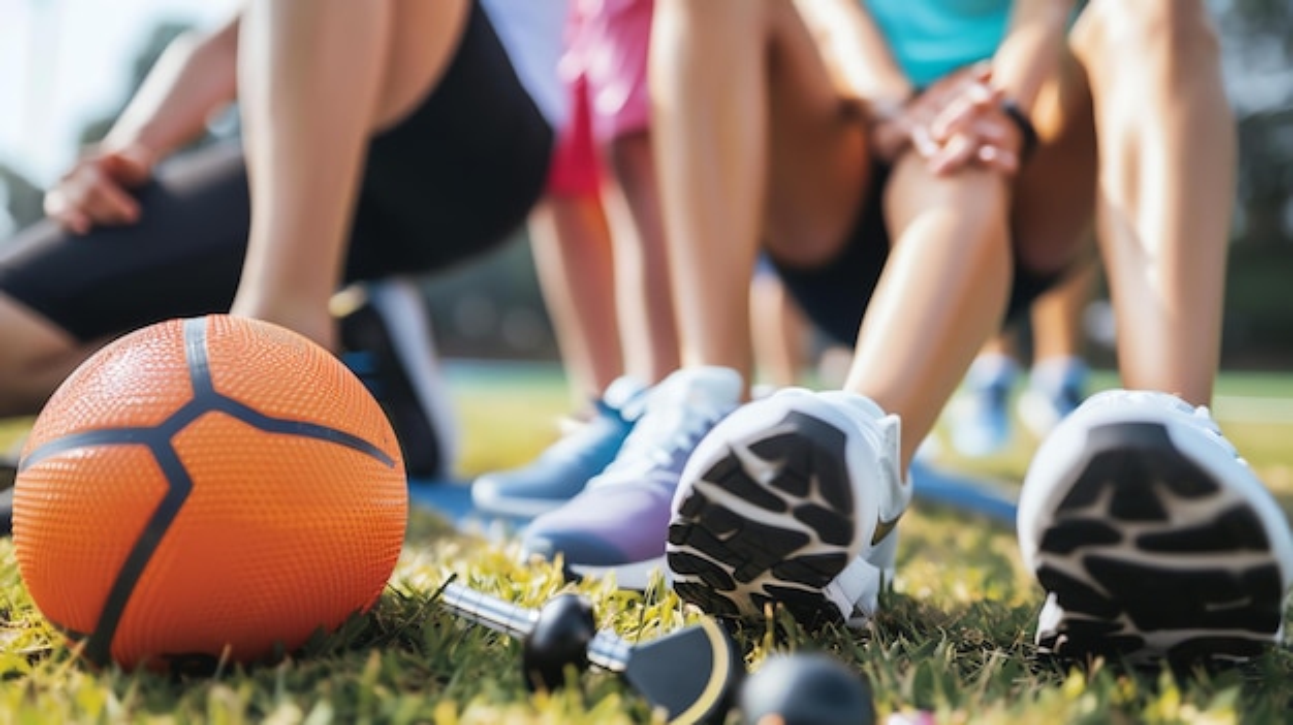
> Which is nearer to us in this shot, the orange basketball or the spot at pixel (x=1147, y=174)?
The orange basketball.
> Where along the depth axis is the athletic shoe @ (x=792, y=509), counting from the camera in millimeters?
730 millimeters.
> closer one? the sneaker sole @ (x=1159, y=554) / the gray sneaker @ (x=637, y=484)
The sneaker sole.
